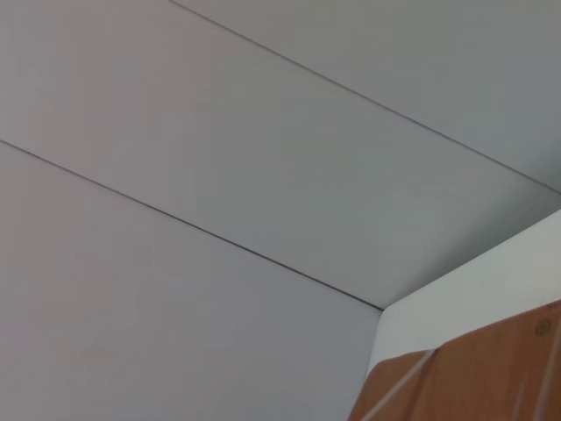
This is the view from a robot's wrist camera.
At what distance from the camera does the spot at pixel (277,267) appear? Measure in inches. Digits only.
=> 35.5
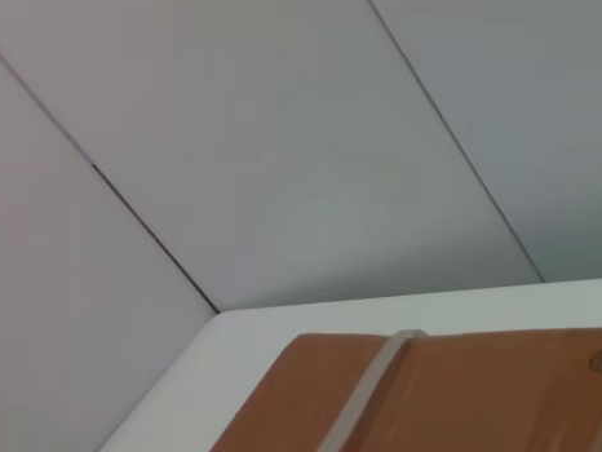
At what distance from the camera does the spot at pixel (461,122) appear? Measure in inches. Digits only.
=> 24.7
